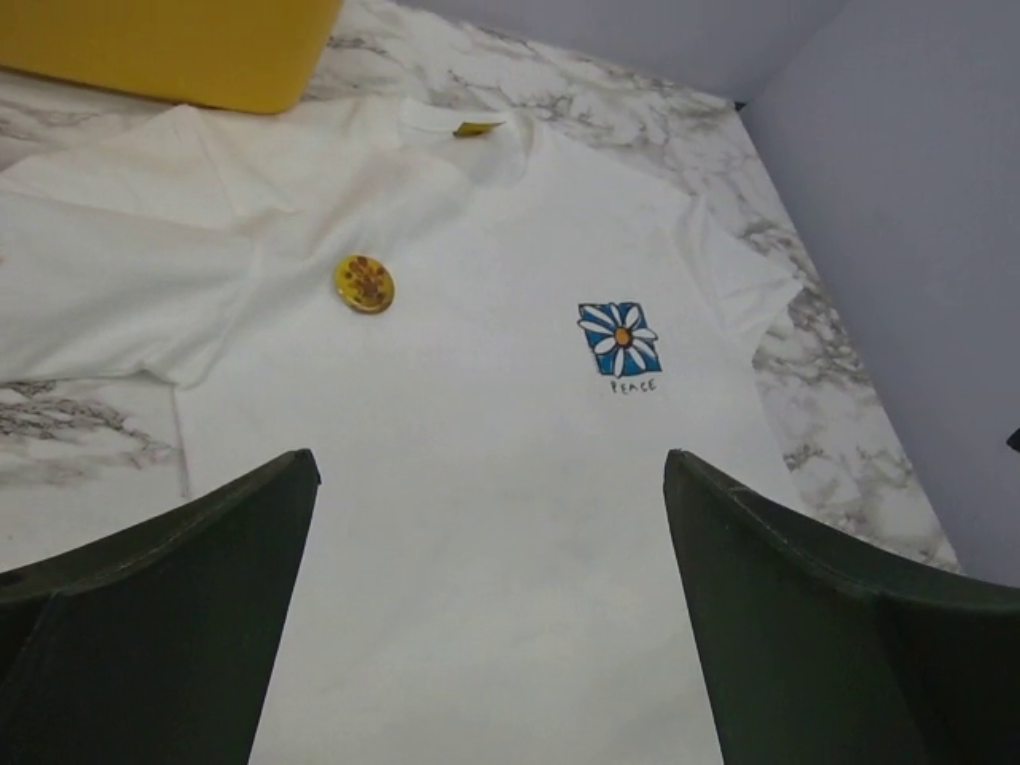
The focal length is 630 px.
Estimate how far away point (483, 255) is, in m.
0.51
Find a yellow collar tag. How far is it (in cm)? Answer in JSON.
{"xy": [474, 129], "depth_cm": 55.6}
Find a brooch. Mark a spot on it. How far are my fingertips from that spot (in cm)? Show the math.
Where the fingertips would meet: at (487, 468), depth ≈ 14.9 cm
Brooch: at (364, 284), depth ≈ 43.1 cm
Ahead = object depth - fingertip depth = 43.1 - 14.9 = 28.2 cm
Right of the fingertips ≈ -9.7 cm
Down from the fingertips ≈ -9.2 cm
Total distance = √(ahead² + right² + down²) = √(28.2² + (-9.7)² + (-9.2)²) = 31.2 cm
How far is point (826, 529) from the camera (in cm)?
9.7
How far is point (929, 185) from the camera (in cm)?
71.4
